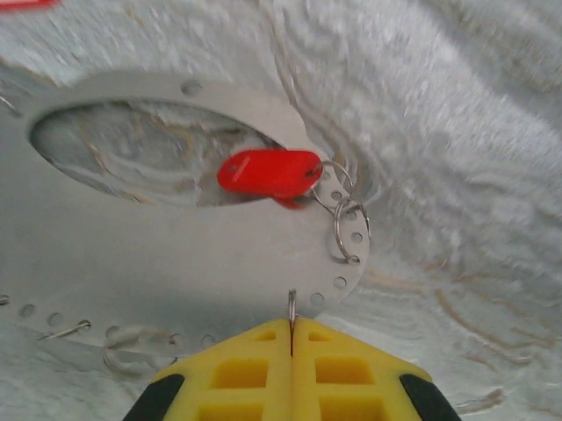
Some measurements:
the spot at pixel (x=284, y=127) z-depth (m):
0.164
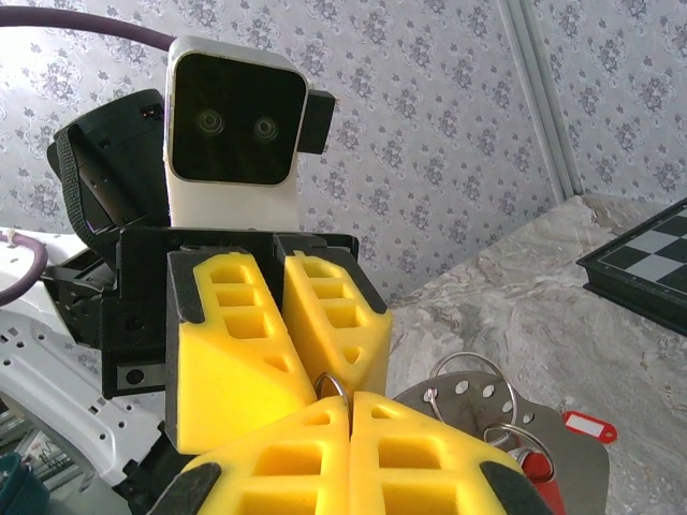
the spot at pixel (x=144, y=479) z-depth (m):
0.404
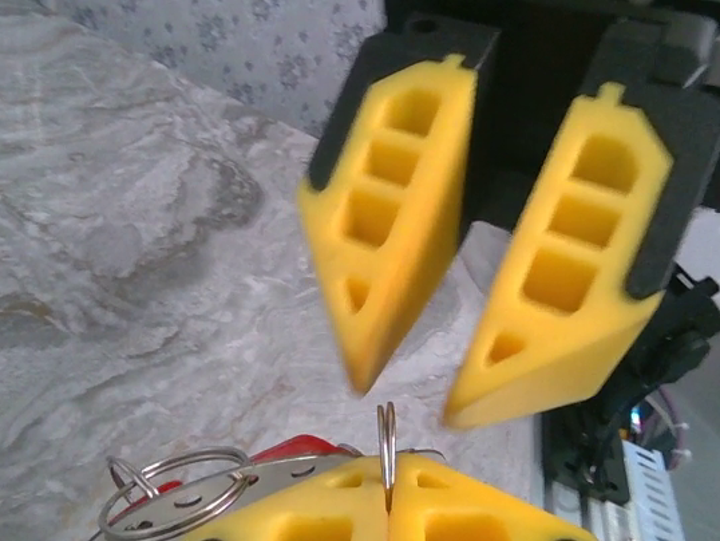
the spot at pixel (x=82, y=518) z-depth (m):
0.253
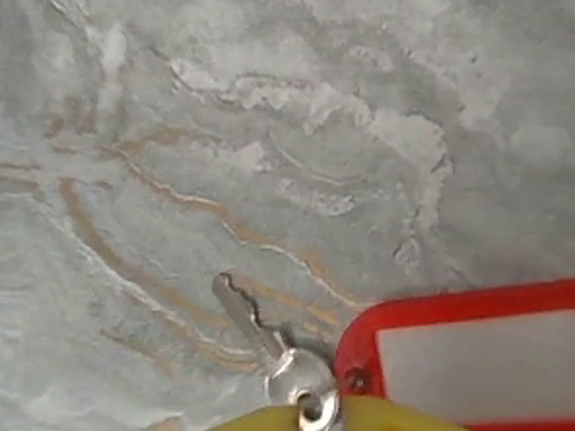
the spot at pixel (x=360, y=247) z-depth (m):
0.118
